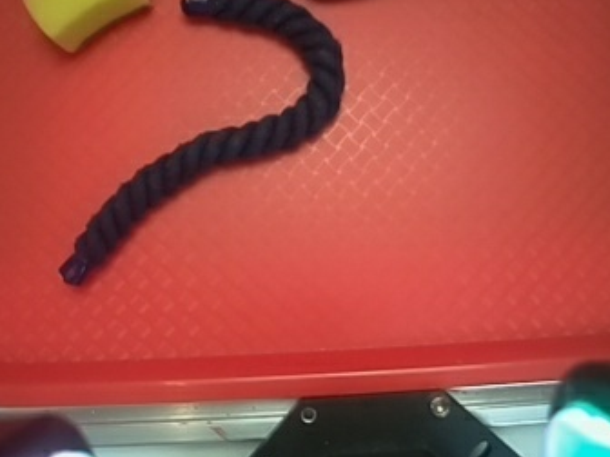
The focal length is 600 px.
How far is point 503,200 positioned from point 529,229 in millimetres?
19

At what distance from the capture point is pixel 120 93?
300mm

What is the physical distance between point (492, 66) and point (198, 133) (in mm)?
151

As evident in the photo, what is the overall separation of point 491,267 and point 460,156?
5.7 centimetres

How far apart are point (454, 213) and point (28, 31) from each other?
233 millimetres

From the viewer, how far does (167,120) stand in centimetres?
29.9

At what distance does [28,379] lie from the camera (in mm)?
283

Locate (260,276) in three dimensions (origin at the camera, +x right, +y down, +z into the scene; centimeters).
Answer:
(-2.2, 2.3, 29.3)

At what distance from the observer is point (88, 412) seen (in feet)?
0.975

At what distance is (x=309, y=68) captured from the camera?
294 millimetres

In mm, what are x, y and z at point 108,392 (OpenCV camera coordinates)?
(-93, 77, 281)

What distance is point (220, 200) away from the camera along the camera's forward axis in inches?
11.63

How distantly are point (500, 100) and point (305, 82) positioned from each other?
0.098 m

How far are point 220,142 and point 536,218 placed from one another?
16.0 centimetres

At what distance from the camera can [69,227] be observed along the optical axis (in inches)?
11.69

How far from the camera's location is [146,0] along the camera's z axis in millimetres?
294

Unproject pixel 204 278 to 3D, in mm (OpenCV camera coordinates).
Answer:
(-49, 24, 294)

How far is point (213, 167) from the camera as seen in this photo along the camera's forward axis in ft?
0.972
